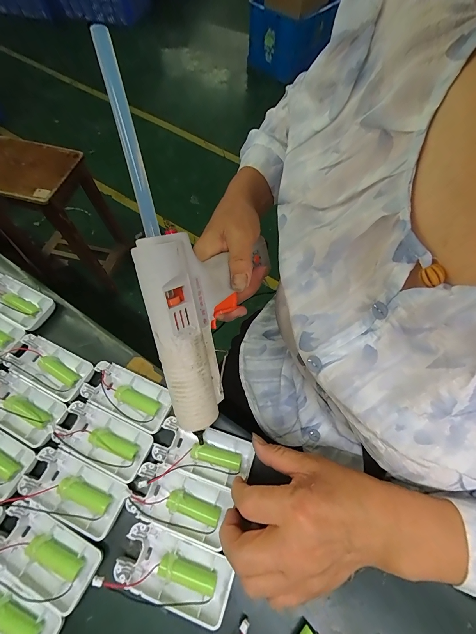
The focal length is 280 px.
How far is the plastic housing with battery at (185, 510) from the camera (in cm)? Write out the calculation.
Edges: (136, 481), (223, 519)
Real span ~ 8.9 cm
Span in the image = sqrt((223 - 136)**2 + (519 - 481)**2) = 95 px
Distance = focal length * real span / span in the image = 280 * 8.9 / 95 = 26.2 cm
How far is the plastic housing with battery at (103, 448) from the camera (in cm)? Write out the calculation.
Edges: (67, 409), (148, 455)
Real span ~ 9.2 cm
Span in the image = sqrt((148 - 67)**2 + (455 - 409)**2) = 93 px
Distance = focal length * real span / span in the image = 280 * 9.2 / 93 = 27.7 cm
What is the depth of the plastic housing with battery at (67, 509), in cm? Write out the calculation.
Edges: (23, 476), (115, 521)
Real span ~ 9.5 cm
Span in the image = sqrt((115 - 23)**2 + (521 - 476)**2) = 102 px
Distance = focal length * real span / span in the image = 280 * 9.5 / 102 = 26.1 cm
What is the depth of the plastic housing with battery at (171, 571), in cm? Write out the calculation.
Edges: (116, 559), (225, 611)
Real span ~ 10.1 cm
Span in the image = sqrt((225 - 116)**2 + (611 - 559)**2) = 121 px
Distance = focal length * real span / span in the image = 280 * 10.1 / 121 = 23.4 cm
